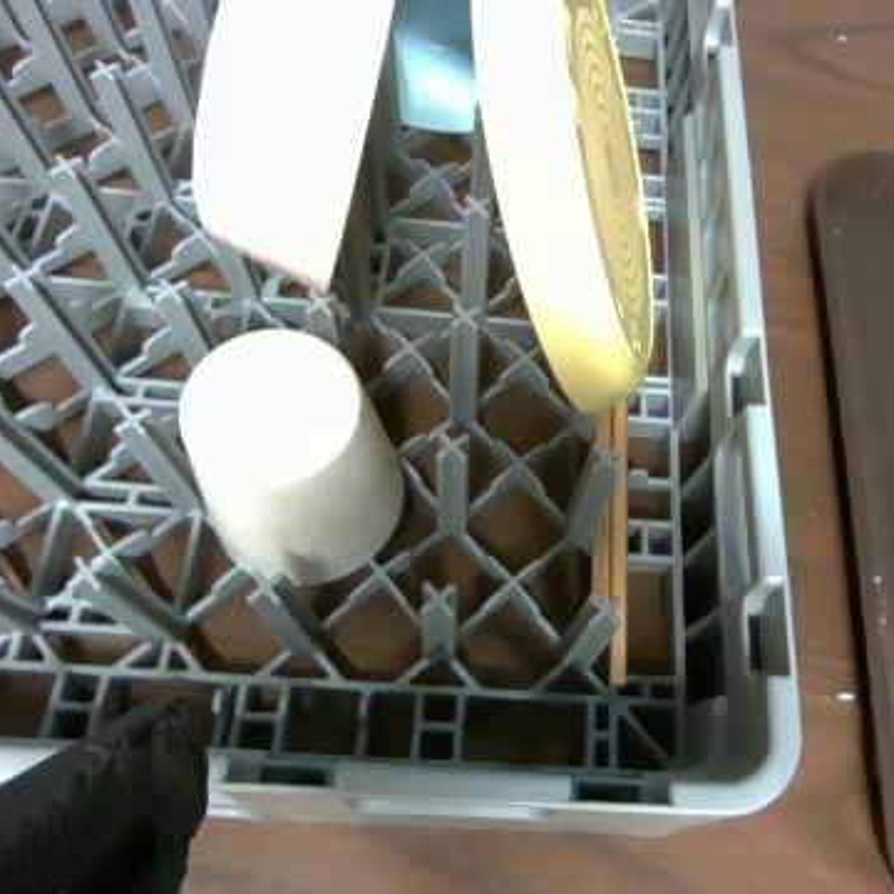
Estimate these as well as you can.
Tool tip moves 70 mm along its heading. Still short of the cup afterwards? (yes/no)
yes
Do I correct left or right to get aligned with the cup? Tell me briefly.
Going by the photo, left.
